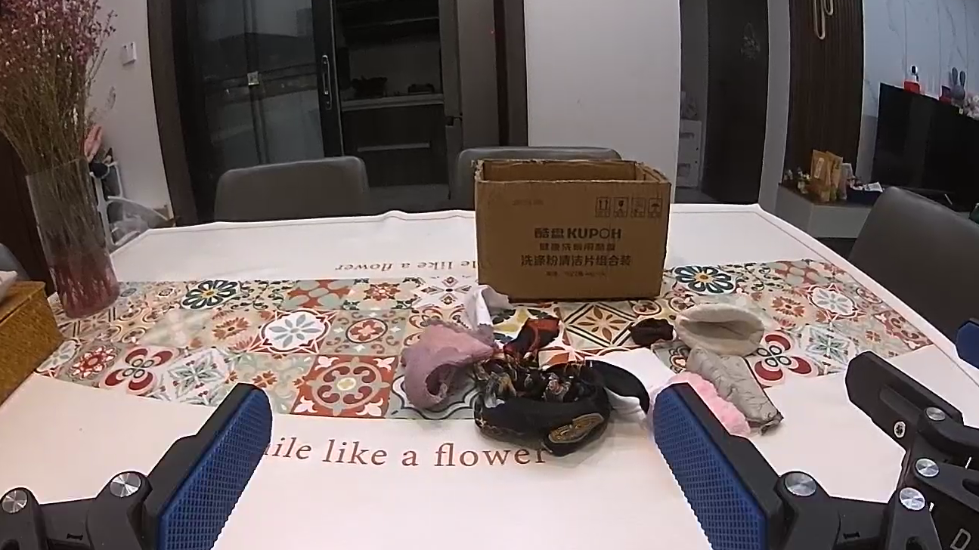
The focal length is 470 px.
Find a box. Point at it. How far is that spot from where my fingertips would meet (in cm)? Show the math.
Where the fingertips would meet: pixel (461, 375), depth ≈ 13.1 cm
Box: pixel (562, 230), depth ≈ 53.4 cm
Forward = object depth − fingertip depth = 53.4 − 13.1 = 40.3 cm
Right of the fingertips ≈ 11.7 cm
Down from the fingertips ≈ -6.4 cm
Distance = √(forward² + right² + down²) = √(40.3² + 11.7² + (-6.4)²) = 42.4 cm
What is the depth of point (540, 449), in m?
0.353
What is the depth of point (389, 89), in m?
3.794
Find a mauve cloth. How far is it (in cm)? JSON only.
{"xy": [460, 342], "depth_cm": 45.5}
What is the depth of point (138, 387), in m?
0.421
